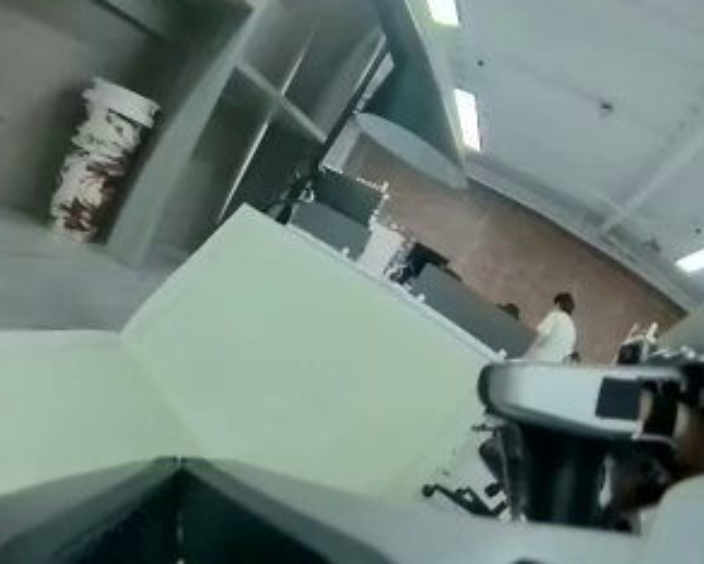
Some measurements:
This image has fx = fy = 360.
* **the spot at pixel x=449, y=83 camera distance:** 356.4 centimeters
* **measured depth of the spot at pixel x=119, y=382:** 19.6 centimeters
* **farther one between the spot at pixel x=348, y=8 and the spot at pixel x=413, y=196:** the spot at pixel x=413, y=196
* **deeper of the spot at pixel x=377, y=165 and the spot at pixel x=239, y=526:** the spot at pixel x=377, y=165
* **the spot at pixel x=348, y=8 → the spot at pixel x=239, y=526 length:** 72.8 centimeters
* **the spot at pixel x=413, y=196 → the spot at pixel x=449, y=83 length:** 195.1 centimeters
